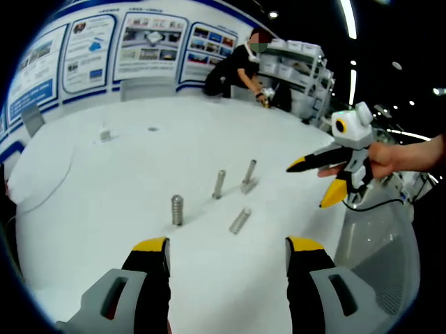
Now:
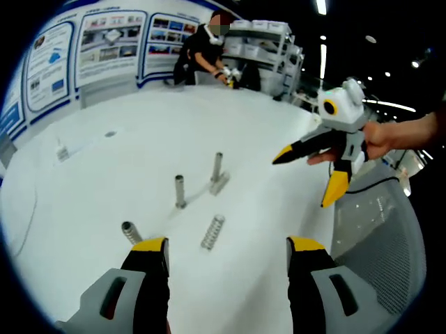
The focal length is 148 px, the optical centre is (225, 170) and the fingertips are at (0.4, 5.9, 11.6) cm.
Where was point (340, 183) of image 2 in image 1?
[338, 189]
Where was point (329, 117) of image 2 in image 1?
[340, 135]
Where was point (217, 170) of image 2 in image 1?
[249, 174]
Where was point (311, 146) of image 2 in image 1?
[322, 160]
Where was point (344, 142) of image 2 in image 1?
[350, 158]
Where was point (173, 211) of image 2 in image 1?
[209, 200]
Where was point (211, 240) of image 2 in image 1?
[237, 227]
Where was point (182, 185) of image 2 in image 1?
[223, 179]
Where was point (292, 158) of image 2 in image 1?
[304, 168]
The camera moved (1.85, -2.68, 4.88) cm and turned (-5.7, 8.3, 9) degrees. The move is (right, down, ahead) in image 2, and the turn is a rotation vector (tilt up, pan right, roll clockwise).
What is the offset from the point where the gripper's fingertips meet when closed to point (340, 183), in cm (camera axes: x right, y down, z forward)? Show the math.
In image 1: (338, 189)
Lens distortion: too large to triangulate
Depth ≈ 13.1 cm
Right of the camera ≈ 13.1 cm
Down from the camera ≈ 1.5 cm
Offset = (right, down, depth) - fingertips = (13.1, 1.5, 13.1) - (0.4, 5.9, 11.6) = (12.7, -4.4, 1.5) cm
Is that point where the fingertips would close? no
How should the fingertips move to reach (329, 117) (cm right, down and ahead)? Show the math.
In image 1: (340, 135)
Lens distortion: too large to triangulate
Depth ≈ 17.9 cm
Right of the camera ≈ 16.4 cm
Down from the camera ≈ -8.2 cm
Offset = (right, down, depth) - fingertips = (16.4, -8.2, 17.9) - (0.4, 5.9, 11.6) = (16.0, -14.1, 6.3) cm
Is that point where the fingertips would close? no
